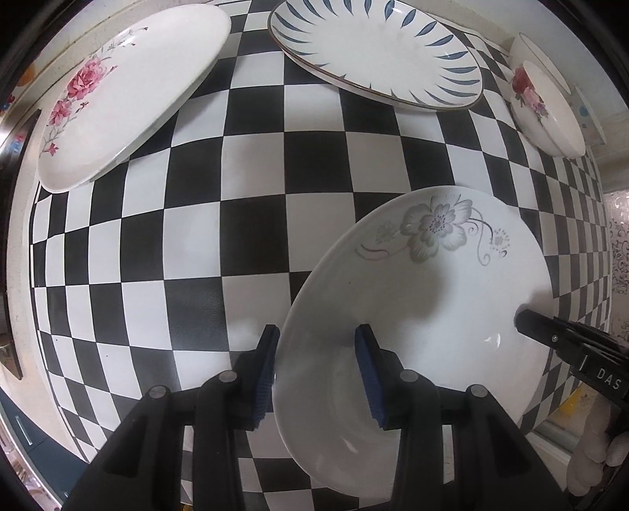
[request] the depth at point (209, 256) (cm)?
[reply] about 14.8 centimeters
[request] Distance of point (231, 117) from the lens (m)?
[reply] about 0.149 meters
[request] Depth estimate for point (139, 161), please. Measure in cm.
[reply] about 14.1 centimeters
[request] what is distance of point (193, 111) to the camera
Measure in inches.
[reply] about 5.7 inches
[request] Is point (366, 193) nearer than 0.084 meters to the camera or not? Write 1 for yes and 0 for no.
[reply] 0
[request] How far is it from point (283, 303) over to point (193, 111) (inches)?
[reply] about 6.7 inches
